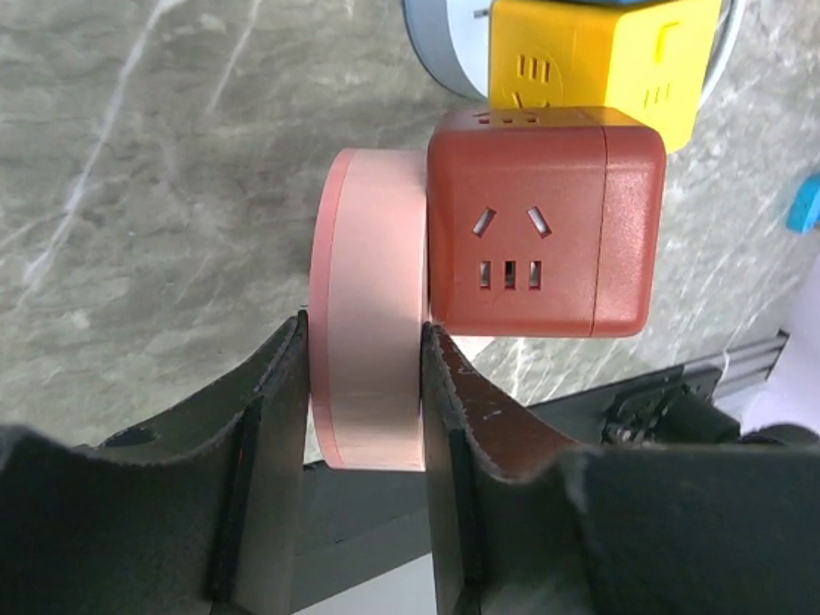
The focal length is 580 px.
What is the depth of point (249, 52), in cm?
20.8
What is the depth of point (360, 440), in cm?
14.8
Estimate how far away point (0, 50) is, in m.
0.167
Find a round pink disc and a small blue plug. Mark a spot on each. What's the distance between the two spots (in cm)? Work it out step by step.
Round pink disc: pixel (367, 264), depth ≈ 14.0 cm
Small blue plug: pixel (819, 195), depth ≈ 54.8 cm
Offset in the image plane ≈ 42.1 cm
Depth offset = 54.8 − 14.0 = 40.8 cm
Distance = √(offset in the image plane² + depth offset²) = √(42.1² + 40.8²) = 58.6 cm
